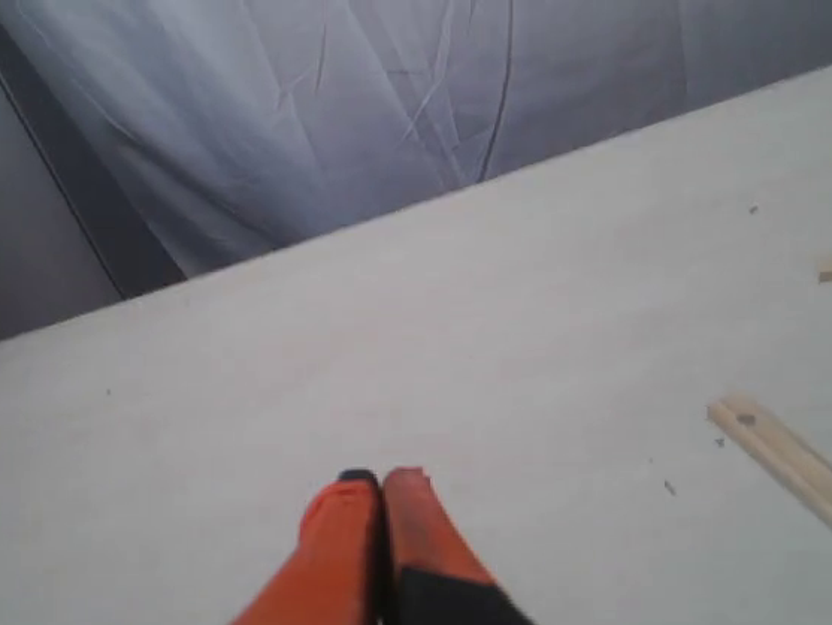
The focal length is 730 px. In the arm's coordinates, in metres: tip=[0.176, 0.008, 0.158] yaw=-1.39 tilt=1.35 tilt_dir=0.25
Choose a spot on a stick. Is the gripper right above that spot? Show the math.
Stick: pixel (783, 456)
Going straight down, the gripper lands: below the picture
Offset right in the picture ~ 0.135 m
Offset up in the picture ~ 0.162 m
Picture right, in the arm's axes = (cos(yaw), sin(yaw)) = (cos(-1.39), sin(-1.39)) = (0.180, -0.984)
Picture up, in the arm's axes = (-sin(yaw), cos(yaw)) = (0.984, 0.180)
Move = offset right * picture right + offset up * picture up = 0.135 * (0.180, -0.984) + 0.162 * (0.984, 0.180) = (0.184, -0.104) m
Target = tip + move = (0.176, 0.008) + (0.184, -0.104) = (0.360, -0.096) m
Length of the move = sqrt(0.184**2 + (-0.104)**2) = 0.211 m
Lined up (within 0.02 m)? 0.211 >= 0.02, so no
